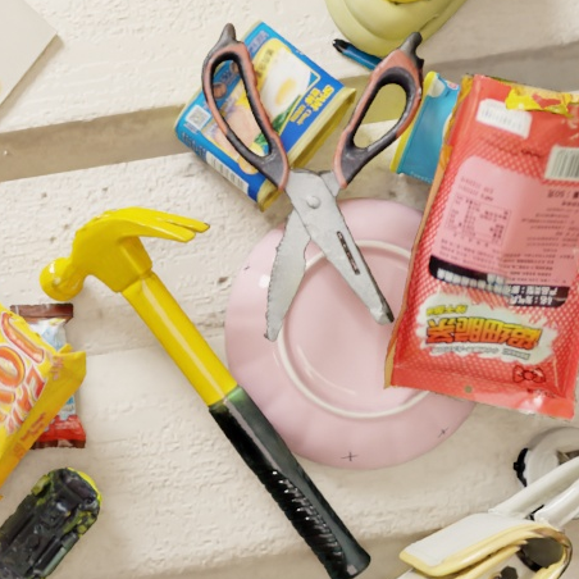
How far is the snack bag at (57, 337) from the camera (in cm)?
81.7
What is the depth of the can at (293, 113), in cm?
80.8
